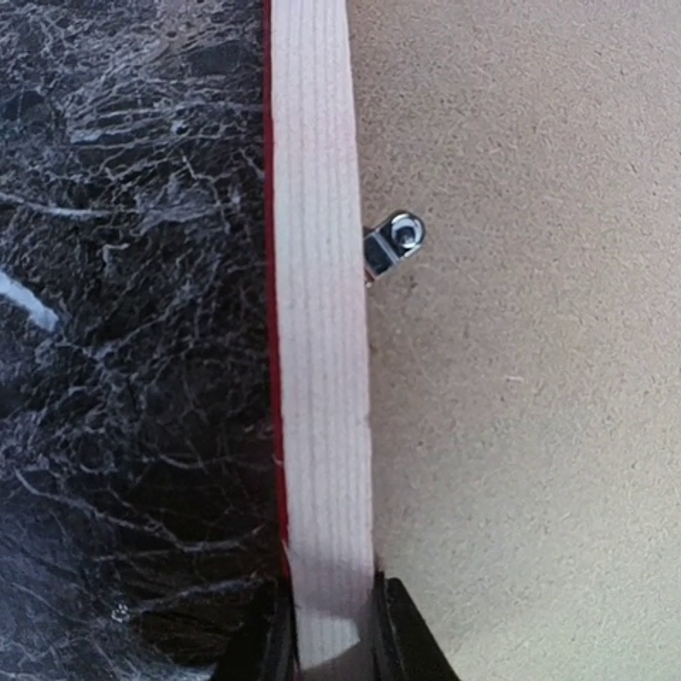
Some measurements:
**Quick sanity check: is the board at column 319, row 336 closer than 30 mm to the end effector tips? Yes or no?**
no

**Would you say the small metal clip is left or right of the gripper?**
right

**By how much should the gripper move forward to bring its tips level with the small metal clip (mm)?**
42 mm

**Up-down offset from the TCP line to the small metal clip, per the wrist camera (mm)?**
up: 66 mm

